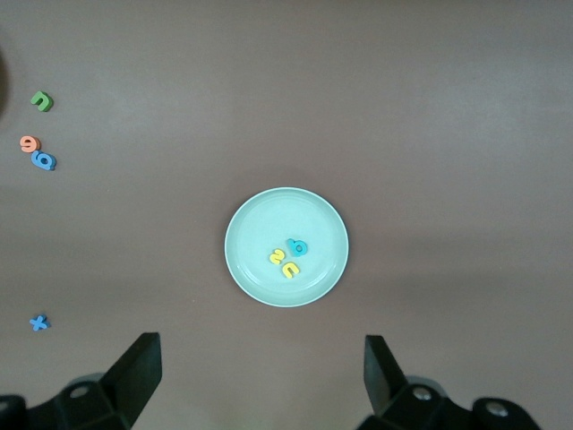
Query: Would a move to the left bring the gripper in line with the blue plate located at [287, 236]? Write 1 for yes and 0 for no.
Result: 0
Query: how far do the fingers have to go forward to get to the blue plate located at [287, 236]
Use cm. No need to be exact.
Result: 41
